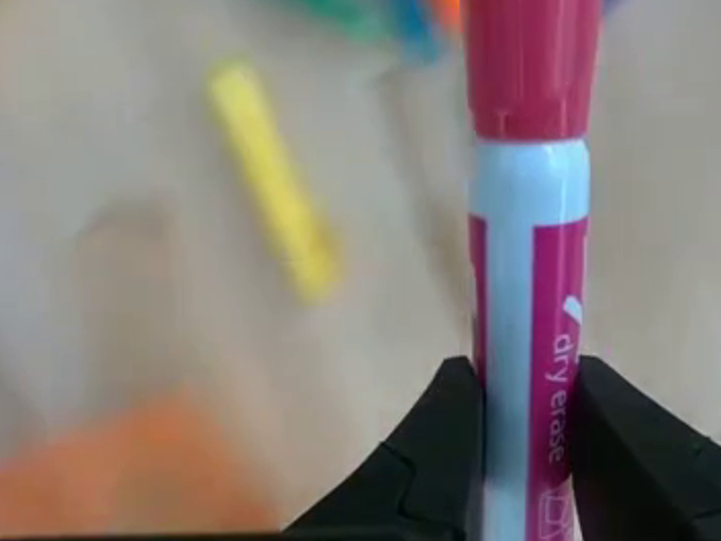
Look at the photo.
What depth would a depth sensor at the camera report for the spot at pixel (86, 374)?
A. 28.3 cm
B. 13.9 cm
A.
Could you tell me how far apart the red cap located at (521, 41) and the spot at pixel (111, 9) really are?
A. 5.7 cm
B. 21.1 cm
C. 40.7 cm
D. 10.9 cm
B.
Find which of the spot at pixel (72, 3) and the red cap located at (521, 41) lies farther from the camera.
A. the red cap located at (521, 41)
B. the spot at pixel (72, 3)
B.
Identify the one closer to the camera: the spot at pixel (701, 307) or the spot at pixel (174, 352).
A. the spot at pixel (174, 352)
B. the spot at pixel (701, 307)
B.
